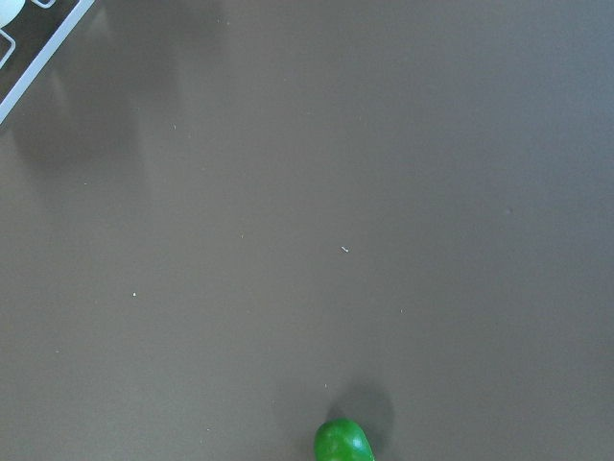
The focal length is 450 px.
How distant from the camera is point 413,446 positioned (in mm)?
425

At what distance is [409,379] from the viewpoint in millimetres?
424

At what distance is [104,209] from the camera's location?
0.431 metres

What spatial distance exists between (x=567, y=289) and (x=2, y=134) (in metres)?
0.563

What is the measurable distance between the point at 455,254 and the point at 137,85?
344mm

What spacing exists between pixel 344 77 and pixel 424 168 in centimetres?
11.5

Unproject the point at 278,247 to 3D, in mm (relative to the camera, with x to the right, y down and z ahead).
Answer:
(-28, 14, 427)

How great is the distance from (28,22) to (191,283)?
29.6 centimetres

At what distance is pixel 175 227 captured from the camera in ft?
1.409

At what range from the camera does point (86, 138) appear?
0.431 m

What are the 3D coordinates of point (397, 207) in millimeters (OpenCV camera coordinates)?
(86, -24, 423)

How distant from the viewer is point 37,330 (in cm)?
43.4

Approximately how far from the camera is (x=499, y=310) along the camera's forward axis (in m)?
0.421

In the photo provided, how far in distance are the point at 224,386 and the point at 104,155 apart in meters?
0.252

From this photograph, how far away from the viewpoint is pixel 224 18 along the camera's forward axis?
0.427 meters

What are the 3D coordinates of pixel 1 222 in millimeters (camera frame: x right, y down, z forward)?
(-299, -11, 434)

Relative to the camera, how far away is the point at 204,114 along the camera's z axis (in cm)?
42.8

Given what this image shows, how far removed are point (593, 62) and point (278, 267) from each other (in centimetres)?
35.4
